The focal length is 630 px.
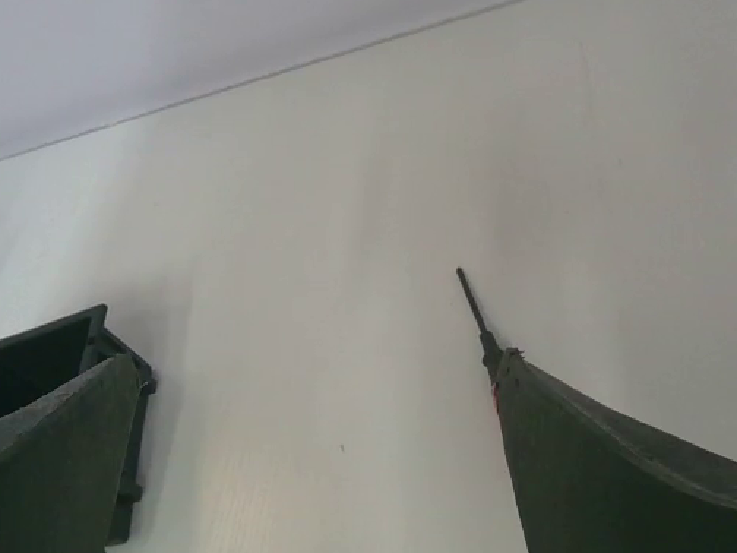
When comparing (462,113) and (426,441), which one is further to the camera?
(462,113)

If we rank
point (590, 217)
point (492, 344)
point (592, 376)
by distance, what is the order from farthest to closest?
point (590, 217) → point (492, 344) → point (592, 376)

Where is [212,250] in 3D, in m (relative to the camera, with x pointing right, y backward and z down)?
(-0.137, -0.546, -0.022)

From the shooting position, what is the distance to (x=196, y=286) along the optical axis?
1.726 feet

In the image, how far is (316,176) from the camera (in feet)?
1.819

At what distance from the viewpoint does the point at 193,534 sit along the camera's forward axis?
1.276 feet

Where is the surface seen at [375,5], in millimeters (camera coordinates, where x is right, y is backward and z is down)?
(6, -694, -294)

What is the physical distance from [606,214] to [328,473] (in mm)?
245

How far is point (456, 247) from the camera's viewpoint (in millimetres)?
452

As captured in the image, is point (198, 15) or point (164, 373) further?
point (198, 15)

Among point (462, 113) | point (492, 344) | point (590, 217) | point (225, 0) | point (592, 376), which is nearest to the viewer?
point (592, 376)

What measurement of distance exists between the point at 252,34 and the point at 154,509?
0.546m

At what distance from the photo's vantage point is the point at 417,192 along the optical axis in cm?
50.0

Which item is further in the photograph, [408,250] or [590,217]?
[408,250]

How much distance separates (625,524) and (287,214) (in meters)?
0.471

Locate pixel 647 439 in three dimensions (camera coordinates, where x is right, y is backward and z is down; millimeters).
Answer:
(42, -97, 25)

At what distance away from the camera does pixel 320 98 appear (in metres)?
0.625

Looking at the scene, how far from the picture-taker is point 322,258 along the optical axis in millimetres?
494

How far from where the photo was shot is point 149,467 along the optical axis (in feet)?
1.418

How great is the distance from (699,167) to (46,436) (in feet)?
1.417

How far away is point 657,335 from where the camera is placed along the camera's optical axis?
0.363 meters

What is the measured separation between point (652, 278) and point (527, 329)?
0.257ft

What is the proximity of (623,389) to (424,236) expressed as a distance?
17.9 cm
